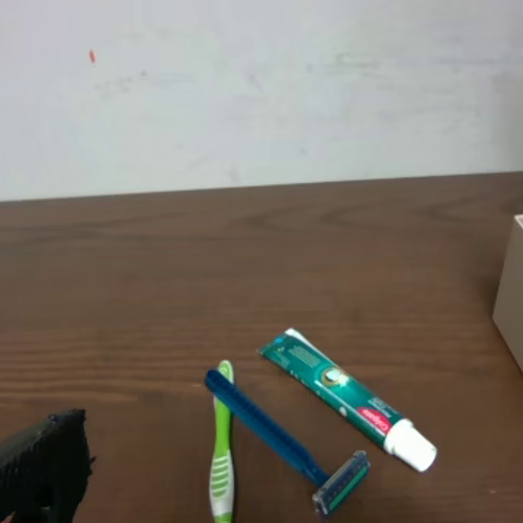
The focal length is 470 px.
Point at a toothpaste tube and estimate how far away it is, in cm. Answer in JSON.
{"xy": [292, 353], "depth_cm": 32.7}
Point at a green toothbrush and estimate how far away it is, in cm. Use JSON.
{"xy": [221, 467], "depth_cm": 25.3}
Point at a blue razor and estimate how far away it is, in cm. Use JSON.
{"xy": [334, 485], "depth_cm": 24.5}
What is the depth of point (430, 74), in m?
0.547
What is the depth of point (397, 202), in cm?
55.5
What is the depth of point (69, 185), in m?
0.599
